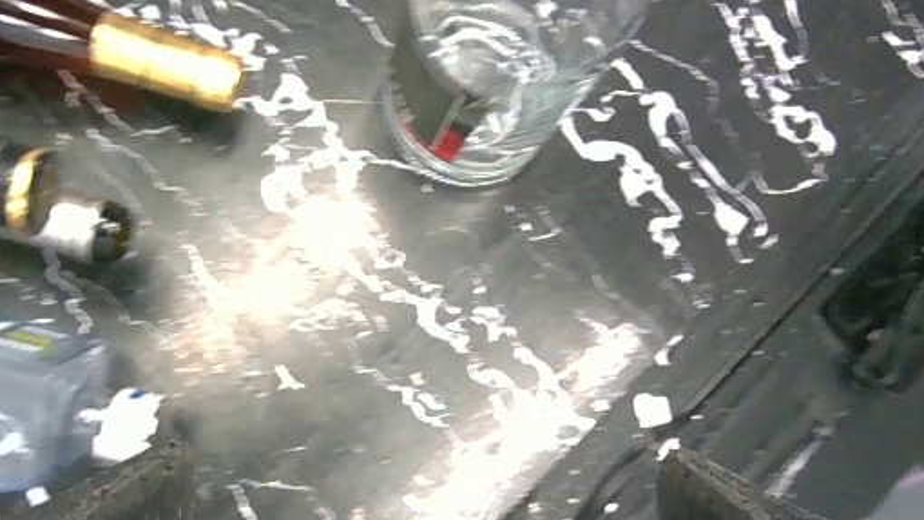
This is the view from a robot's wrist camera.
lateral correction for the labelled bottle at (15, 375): left
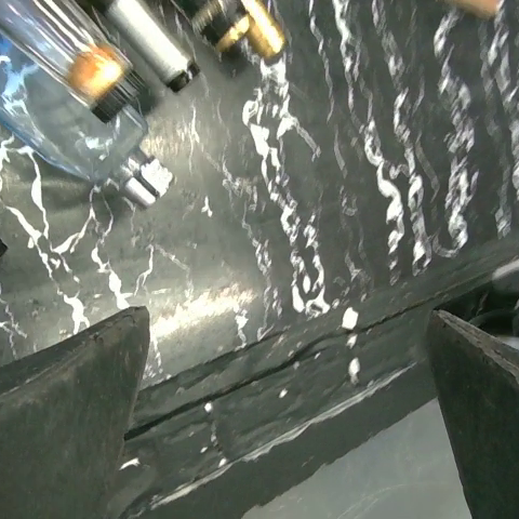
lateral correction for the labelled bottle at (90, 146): left
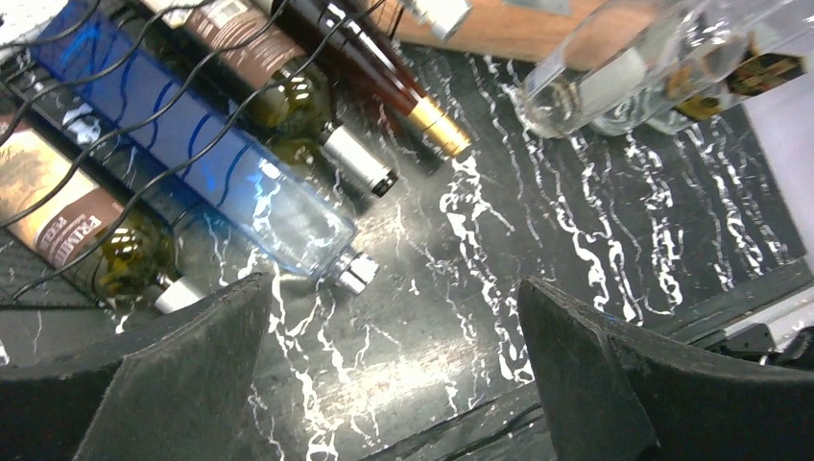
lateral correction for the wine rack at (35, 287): left
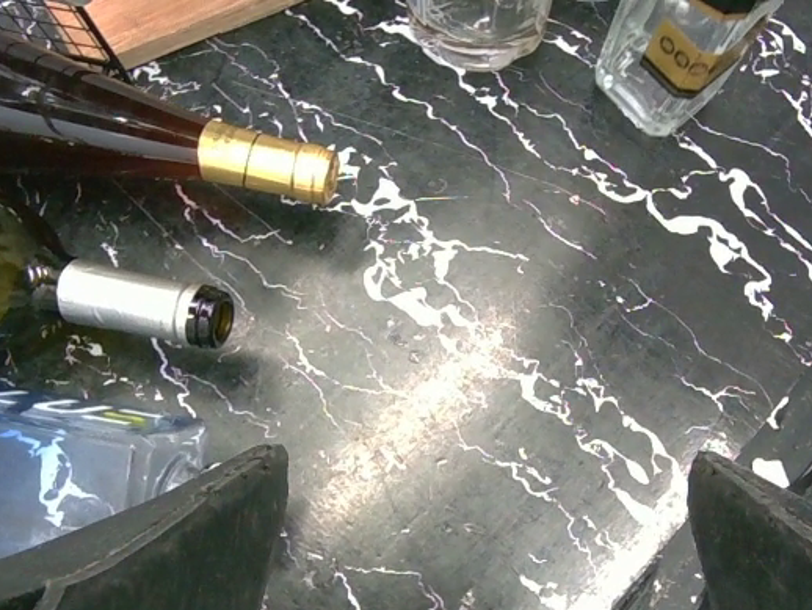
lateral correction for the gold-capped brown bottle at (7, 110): left
